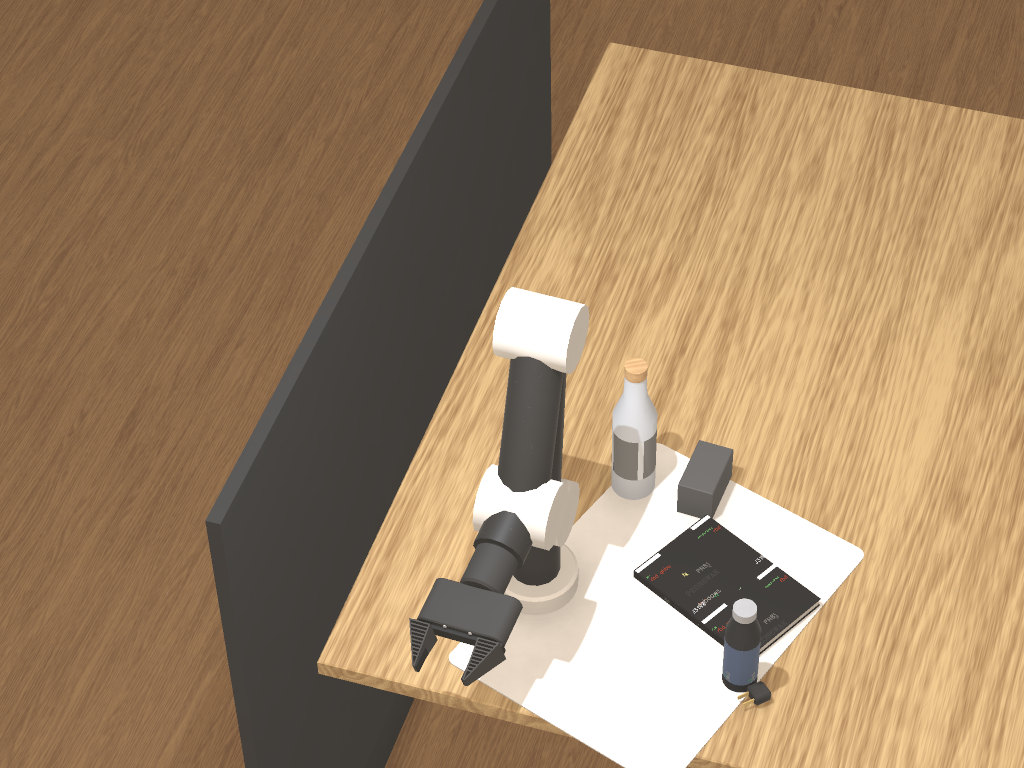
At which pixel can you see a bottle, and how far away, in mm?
(634, 436), 3345 mm

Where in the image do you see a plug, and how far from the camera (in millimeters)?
[756,694], 3184 millimeters

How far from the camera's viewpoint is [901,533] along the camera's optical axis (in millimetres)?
3390

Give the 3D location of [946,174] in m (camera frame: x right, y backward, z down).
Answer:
(0.671, -3.892, -0.324)

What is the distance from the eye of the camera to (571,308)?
118.49 inches

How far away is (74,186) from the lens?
5.165 metres

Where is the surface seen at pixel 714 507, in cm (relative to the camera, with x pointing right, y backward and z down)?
(27.3, -340.2, 16.7)

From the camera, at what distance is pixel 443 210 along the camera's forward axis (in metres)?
3.773

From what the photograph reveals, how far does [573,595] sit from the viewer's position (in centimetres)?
331.5

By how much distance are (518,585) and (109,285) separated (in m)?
1.906

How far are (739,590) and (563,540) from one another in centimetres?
25.7

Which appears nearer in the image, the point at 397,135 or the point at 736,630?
the point at 736,630

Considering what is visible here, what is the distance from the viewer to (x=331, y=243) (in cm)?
503.2

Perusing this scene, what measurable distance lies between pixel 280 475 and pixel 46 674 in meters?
1.184

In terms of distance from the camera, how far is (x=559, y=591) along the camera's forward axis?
328.3 centimetres

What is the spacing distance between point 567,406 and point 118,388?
4.771ft

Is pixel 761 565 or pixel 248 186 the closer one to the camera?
pixel 761 565

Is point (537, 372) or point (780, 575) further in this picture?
point (780, 575)

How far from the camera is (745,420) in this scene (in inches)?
139.33
